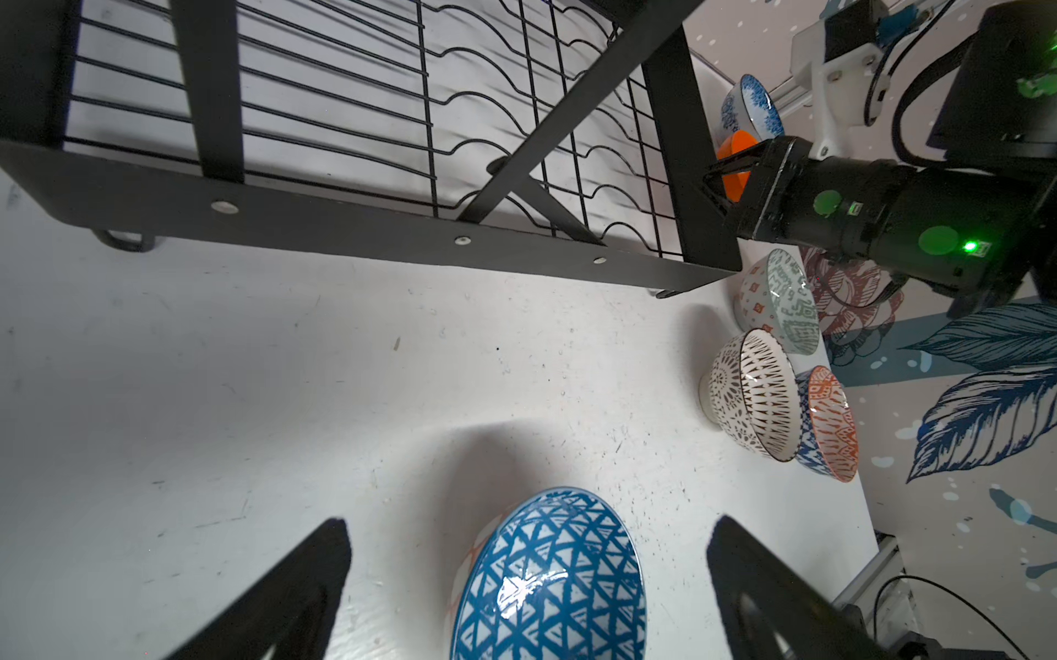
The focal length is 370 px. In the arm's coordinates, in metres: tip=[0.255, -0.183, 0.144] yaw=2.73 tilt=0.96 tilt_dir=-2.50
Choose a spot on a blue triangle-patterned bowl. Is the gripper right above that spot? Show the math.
Blue triangle-patterned bowl: at (555, 592)
Going straight down, the gripper lands at: (385, 493)
Gap right in the image ≈ 0.098 m
Gap up in the image ≈ -0.055 m
Image right, in the arm's axes = (cos(yaw), sin(yaw)) = (cos(2.73), sin(2.73)) = (-0.916, 0.400)
Image up, in the arm's axes = (-sin(yaw), cos(yaw)) = (-0.400, -0.916)
Move = gap right · image right + gap up · image up = 0.098 · (-0.916, 0.400) + (-0.055) · (-0.400, -0.916) = (-0.068, 0.090) m
Goal = tip + move = (0.255, -0.183) + (-0.068, 0.090) = (0.187, -0.093) m
Distance to move = √((-0.068)² + 0.090²) = 0.113 m
Lined up (within 0.02 m)? 0.113 ≥ 0.02, so no
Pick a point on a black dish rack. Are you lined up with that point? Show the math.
Black dish rack: at (288, 125)
Going straight down, the gripper lands at: (385, 493)
Gap right in the image ≈ -0.075 m
Gap up in the image ≈ 0.182 m
Image right, in the arm's axes = (cos(yaw), sin(yaw)) = (cos(2.73), sin(2.73)) = (-0.916, 0.400)
Image up, in the arm's axes = (-sin(yaw), cos(yaw)) = (-0.400, -0.916)
Move = gap right · image right + gap up · image up = -0.075 · (-0.916, 0.400) + 0.182 · (-0.400, -0.916) = (-0.004, -0.197) m
Goal = tip + move = (0.255, -0.183) + (-0.004, -0.197) = (0.251, -0.380) m
Distance to move = √((-0.004)² + (-0.197)²) = 0.197 m
Lined up (within 0.02 m)? 0.197 ≥ 0.02, so no
